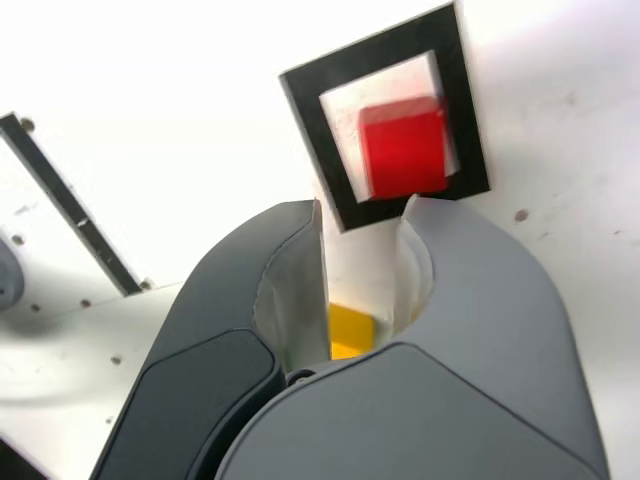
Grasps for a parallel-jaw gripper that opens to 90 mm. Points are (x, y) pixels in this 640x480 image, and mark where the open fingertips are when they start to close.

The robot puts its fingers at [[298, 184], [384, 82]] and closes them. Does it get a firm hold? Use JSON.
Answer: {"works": false, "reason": "slips"}

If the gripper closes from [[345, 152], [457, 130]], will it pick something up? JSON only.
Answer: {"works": true}

